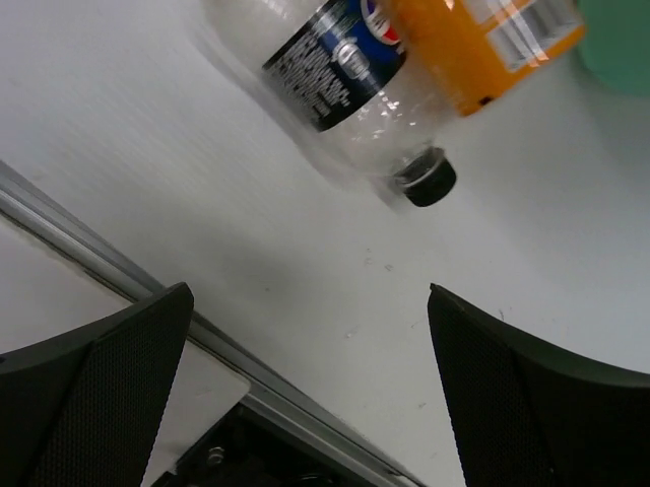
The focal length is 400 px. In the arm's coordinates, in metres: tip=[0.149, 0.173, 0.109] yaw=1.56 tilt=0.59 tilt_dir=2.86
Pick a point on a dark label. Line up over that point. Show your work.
Dark label: pixel (346, 53)
Going straight down, the gripper lands at: (286, 226)
Gap right in the picture ≈ 0.022 m
Gap up in the picture ≈ 0.088 m
Picture right, in the arm's axes = (cos(yaw), sin(yaw)) = (cos(1.56), sin(1.56)) = (0.011, 1.000)
Picture up, in the arm's axes = (-sin(yaw), cos(yaw)) = (-1.000, 0.011)
Move = gap right × picture right + gap up × picture up = 0.022 × (0.011, 1.000) + 0.088 × (-1.000, 0.011) = (-0.088, 0.023) m
New position = tip + move = (0.149, 0.173) + (-0.088, 0.023) = (0.061, 0.196) m
Distance to move = √((-0.088)² + 0.023²) = 0.091 m
Already lined up (within 0.02 m)? 0.091 ≥ 0.02, so no
